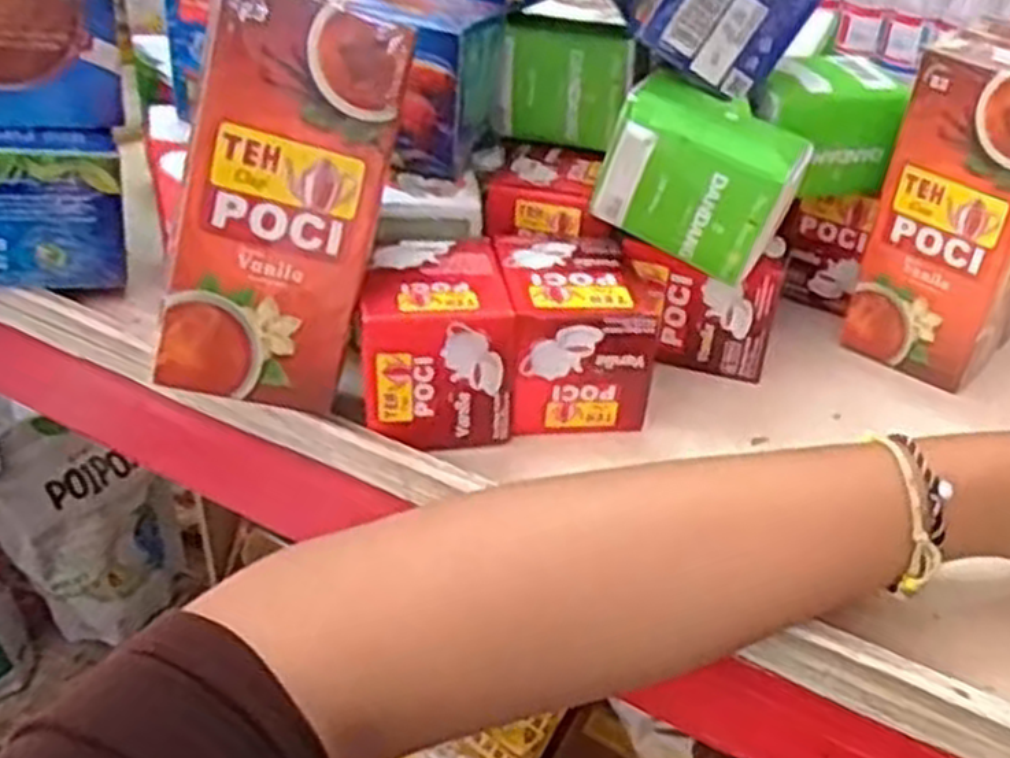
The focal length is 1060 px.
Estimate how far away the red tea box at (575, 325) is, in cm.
43.7
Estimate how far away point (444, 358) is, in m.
0.389
